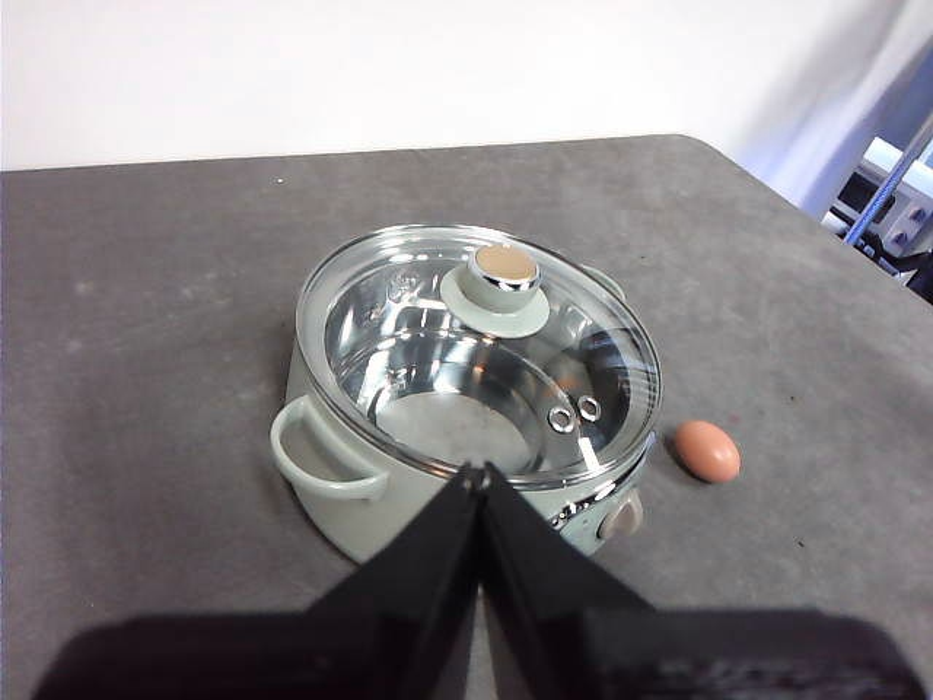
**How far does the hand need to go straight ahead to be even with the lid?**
Around 38.8 cm

